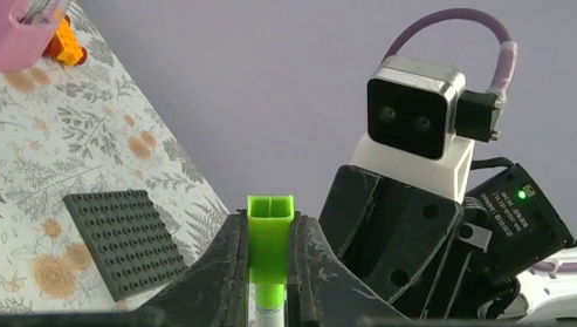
Prompt: Distance of the spot at pixel x=81, y=106 from the lens? No need to be exact. Write numbers in words.
Response: Sixty-seven centimetres

Prompt: Distance of the spot at pixel x=378, y=290 from the lens? No need to be exact. Write numbers in words.
Response: Twenty-one centimetres

Prompt: Distance of the spot at pixel x=53, y=267 from the lens? No need to be exact. Write numbers in words.
Response: Forty-seven centimetres

Prompt: Distance of the spot at pixel x=226, y=181 from the lens? No need to be exact. Write numbers in words.
Response: Eighty-seven centimetres

Prompt: Distance of the spot at pixel x=170, y=222 from the lens? No need to be exact. Write numbers in words.
Response: Sixty-seven centimetres

